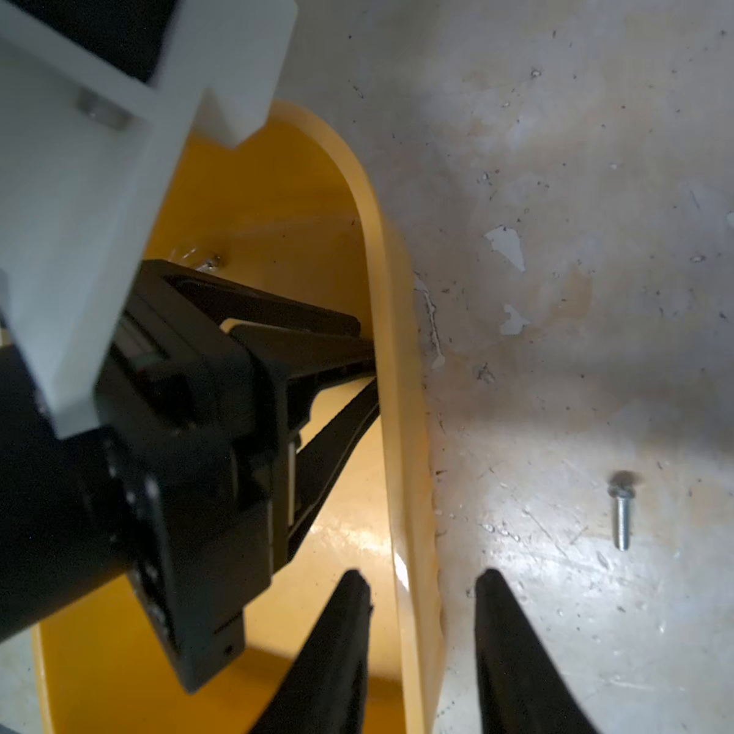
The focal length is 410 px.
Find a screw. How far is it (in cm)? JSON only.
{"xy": [621, 493], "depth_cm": 15.2}
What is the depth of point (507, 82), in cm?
16.2
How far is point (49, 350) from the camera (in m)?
0.066
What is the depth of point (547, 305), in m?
0.161
